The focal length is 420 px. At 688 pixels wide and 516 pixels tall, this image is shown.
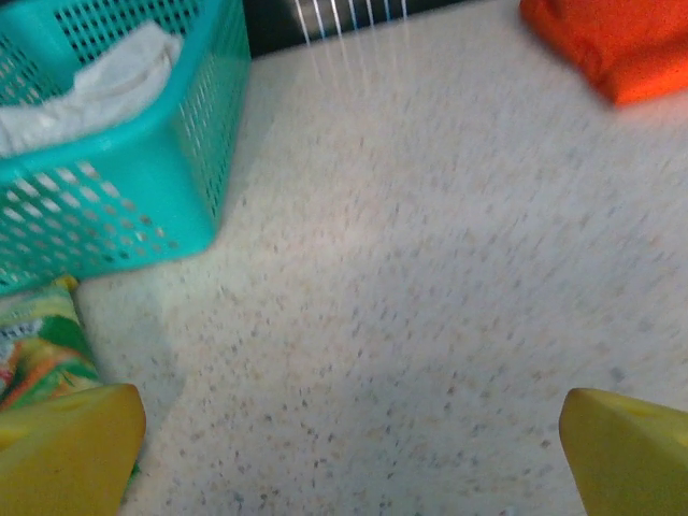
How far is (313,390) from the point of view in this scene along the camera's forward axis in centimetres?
18.7

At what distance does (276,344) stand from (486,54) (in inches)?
11.76

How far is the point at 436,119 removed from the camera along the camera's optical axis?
0.303m

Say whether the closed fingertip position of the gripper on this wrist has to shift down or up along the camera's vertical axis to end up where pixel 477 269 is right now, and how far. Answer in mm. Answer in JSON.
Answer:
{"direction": "up", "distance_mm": 28}

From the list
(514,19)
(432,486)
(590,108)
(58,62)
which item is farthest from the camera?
(58,62)

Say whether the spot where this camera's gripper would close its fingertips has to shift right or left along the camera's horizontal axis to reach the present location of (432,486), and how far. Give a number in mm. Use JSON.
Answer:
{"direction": "right", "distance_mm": 31}

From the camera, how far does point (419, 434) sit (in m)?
0.164

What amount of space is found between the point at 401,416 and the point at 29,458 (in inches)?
5.25

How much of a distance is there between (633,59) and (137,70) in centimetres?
38.5

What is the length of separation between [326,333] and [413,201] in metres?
0.099

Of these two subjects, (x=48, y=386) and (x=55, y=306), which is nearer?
(x=48, y=386)

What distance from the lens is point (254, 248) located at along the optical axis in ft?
0.843

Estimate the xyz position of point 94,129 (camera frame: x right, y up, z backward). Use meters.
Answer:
(-0.204, 0.104, -0.337)

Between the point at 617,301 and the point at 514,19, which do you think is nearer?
the point at 617,301

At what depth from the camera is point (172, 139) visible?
19.0 centimetres

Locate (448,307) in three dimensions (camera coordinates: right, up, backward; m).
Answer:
(0.050, -0.024, -0.199)

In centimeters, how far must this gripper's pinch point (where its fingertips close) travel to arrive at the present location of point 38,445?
5.7

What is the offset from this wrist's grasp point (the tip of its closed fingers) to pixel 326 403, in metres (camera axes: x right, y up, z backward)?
(-0.009, -0.029, -0.088)

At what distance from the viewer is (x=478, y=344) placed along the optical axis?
0.183 metres

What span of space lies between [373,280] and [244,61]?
284 mm

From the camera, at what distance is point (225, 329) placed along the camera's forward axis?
8.70 inches

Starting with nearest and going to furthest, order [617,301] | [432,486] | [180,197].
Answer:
[432,486] < [617,301] < [180,197]

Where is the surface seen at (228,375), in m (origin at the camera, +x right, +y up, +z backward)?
(-0.056, -0.057, -0.202)

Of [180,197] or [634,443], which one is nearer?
[634,443]

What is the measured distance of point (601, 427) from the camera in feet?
0.259

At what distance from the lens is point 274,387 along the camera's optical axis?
0.192m

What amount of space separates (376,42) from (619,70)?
22.8 cm
